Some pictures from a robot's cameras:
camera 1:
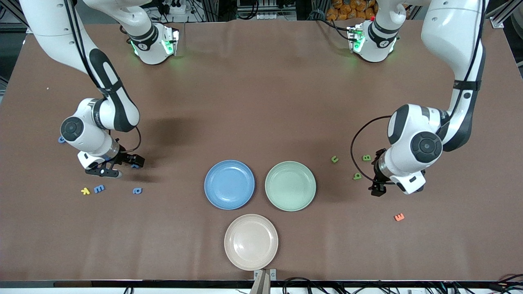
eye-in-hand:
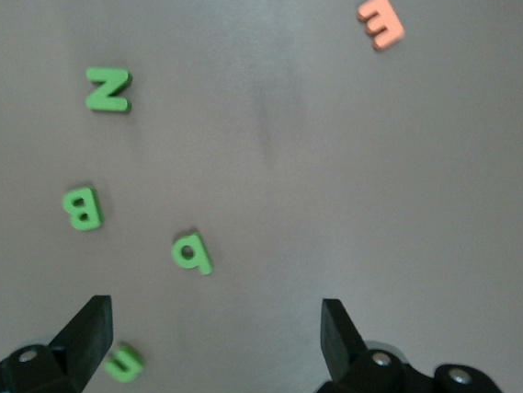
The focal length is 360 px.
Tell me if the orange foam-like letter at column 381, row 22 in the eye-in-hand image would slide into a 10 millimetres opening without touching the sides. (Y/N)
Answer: N
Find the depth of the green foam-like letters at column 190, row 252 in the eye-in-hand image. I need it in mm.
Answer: about 279 millimetres
